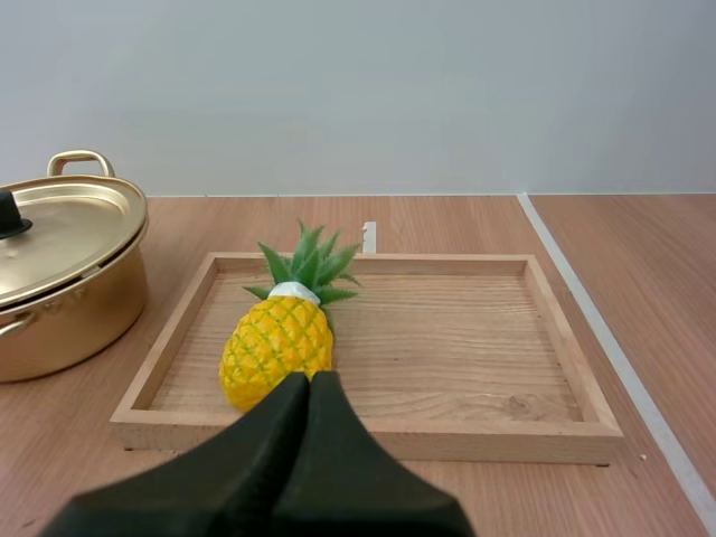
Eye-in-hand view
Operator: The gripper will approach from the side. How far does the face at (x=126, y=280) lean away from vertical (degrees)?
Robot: 17 deg
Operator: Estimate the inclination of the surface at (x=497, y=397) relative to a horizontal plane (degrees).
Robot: 1 deg
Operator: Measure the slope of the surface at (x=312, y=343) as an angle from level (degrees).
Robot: 42 deg
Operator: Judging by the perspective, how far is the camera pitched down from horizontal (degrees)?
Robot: 36 deg
